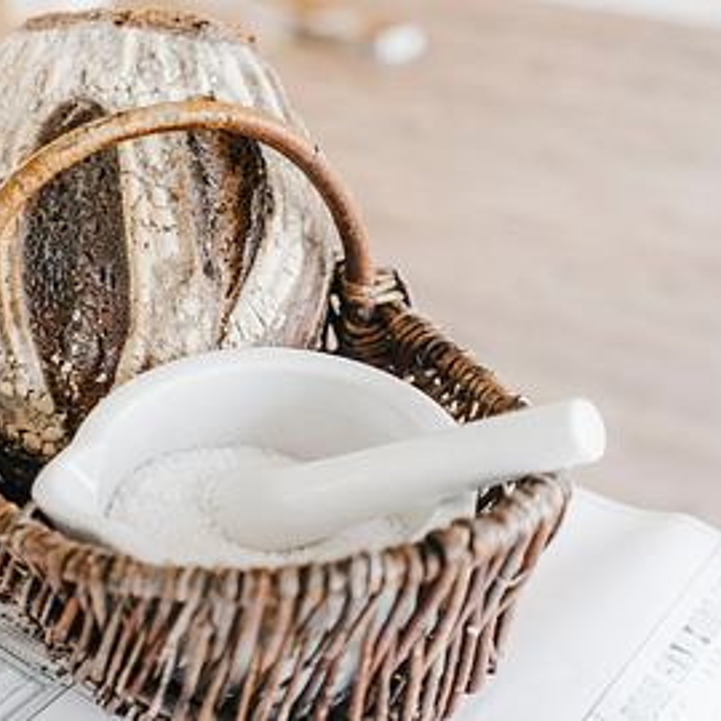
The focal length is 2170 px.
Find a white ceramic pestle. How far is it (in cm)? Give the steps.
Position in the image: (401, 473)
Opposite edges: (217, 519), (602, 425)
Apparent span = sqrt((602 - 217)^2 + (519 - 425)^2) = 396 px
True span: about 14.4 cm
Distance from the camera = focal length * true span / apparent span = 2170 * 14.4 / 396 = 78.9 cm
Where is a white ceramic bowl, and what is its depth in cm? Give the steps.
Position in the image: (230, 417)
Opposite edges: (38, 476), (439, 407)
Apparent span = sqrt((439 - 38)^2 + (476 - 407)^2) = 407 px
True span: about 16.1 cm
Distance from the camera = focal length * true span / apparent span = 2170 * 16.1 / 407 = 85.8 cm
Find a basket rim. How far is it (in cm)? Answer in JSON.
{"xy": [108, 564], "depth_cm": 76.0}
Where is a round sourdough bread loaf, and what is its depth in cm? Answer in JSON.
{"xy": [108, 225], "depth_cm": 89.3}
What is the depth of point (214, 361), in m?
0.863
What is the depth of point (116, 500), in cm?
83.7
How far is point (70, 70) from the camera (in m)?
0.909
